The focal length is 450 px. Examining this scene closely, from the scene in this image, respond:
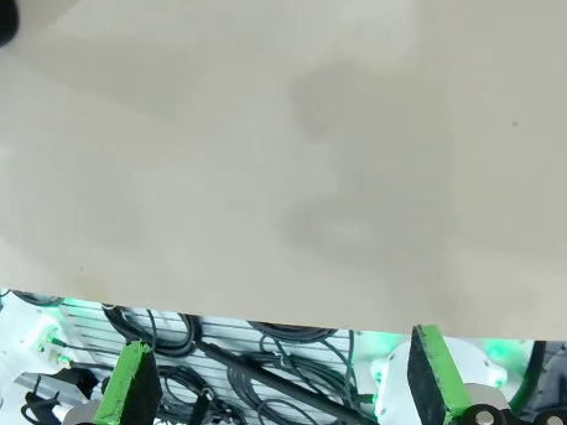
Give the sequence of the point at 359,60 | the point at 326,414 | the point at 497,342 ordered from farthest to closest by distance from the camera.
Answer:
the point at 326,414 → the point at 497,342 → the point at 359,60

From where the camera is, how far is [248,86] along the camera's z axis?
27.4 cm

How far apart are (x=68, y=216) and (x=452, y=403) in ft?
1.321

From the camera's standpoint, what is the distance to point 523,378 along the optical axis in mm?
513

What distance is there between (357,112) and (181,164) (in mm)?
137

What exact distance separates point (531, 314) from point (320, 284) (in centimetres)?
16.9

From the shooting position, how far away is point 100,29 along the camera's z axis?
0.279 meters

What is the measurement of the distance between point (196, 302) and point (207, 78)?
22.3 centimetres

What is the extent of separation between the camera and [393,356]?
1.829ft

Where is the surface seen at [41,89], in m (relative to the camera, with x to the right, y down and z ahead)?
(-0.199, -0.105, 0.326)

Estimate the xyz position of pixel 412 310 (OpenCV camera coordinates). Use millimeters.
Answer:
(101, 75, 335)

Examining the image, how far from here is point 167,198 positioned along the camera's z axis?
35.1 centimetres

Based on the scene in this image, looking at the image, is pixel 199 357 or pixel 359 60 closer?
pixel 359 60

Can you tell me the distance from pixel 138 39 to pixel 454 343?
18.88 inches

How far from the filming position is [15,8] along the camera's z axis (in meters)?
0.285

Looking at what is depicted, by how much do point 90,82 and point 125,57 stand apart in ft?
0.137

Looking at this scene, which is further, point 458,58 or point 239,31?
point 239,31

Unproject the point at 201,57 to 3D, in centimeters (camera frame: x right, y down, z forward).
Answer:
(-5.2, -9.9, 27.2)

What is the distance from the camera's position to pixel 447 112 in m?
0.242

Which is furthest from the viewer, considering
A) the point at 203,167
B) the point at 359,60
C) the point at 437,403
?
the point at 203,167

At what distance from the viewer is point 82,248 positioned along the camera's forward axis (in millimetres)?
428

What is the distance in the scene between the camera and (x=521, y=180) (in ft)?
0.815

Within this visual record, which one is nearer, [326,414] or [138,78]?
[138,78]
